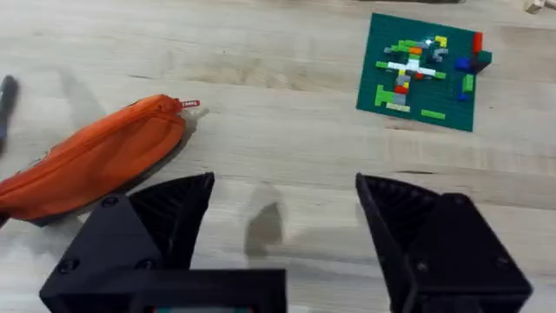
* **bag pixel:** (91, 165)
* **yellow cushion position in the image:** no yellow cushion in this image
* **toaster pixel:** no toaster visible
